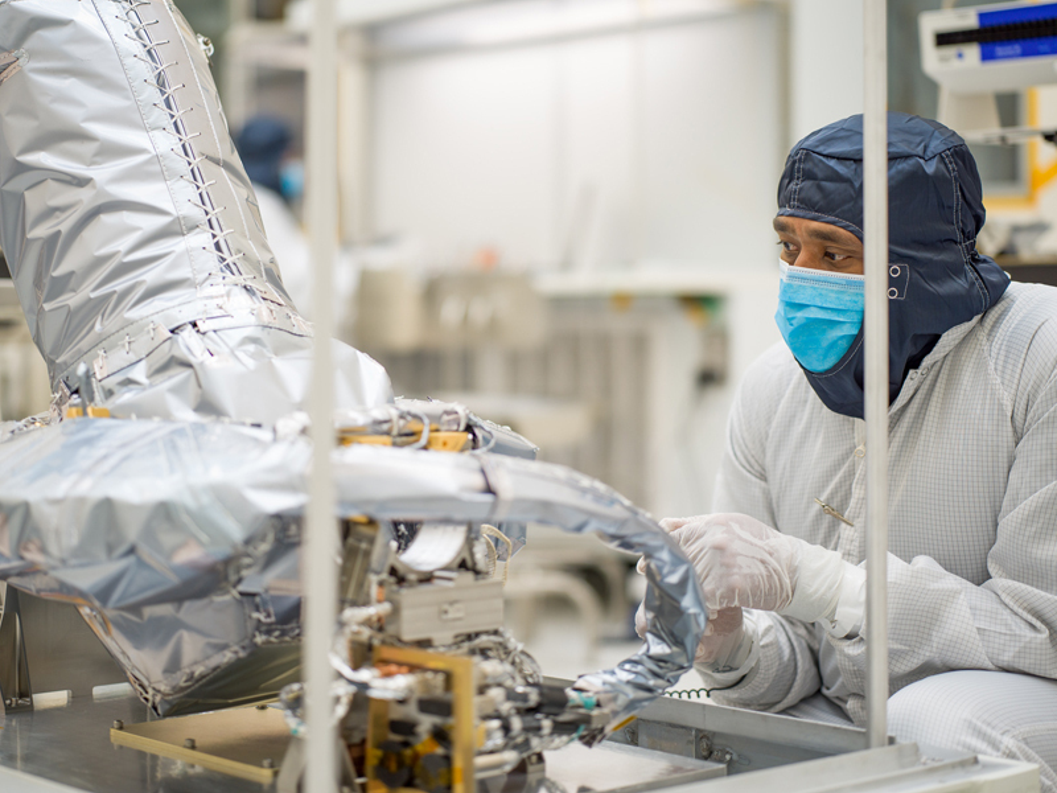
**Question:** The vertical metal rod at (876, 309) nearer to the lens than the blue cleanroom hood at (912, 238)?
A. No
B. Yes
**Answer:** B. Yes

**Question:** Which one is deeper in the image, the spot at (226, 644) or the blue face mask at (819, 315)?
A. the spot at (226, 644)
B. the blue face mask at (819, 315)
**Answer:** B. the blue face mask at (819, 315)

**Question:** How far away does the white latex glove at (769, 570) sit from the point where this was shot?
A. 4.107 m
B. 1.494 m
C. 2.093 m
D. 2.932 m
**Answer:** C. 2.093 m

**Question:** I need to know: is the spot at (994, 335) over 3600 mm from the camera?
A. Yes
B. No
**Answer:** B. No

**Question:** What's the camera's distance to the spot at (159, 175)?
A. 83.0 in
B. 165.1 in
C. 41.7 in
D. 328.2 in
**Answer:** A. 83.0 in

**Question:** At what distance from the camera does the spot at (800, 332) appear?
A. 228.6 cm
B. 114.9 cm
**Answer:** A. 228.6 cm

